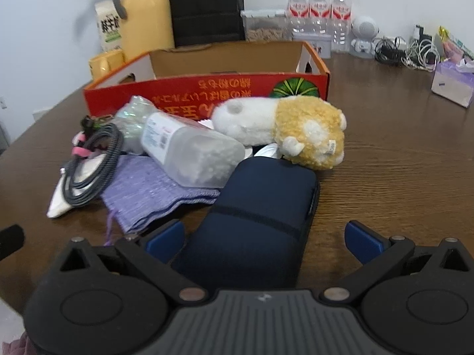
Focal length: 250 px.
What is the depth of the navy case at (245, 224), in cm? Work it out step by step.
Actual span ~ 6.8 cm
Opposite edges: (206, 214), (306, 241)
Apparent span = sqrt((306 - 206)**2 + (241 - 214)**2) = 104 px
Distance = focal length * actual span / apparent span = 250 * 6.8 / 104 = 16.3 cm
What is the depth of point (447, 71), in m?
0.386
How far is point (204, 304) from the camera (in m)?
0.053
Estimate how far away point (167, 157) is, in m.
0.173
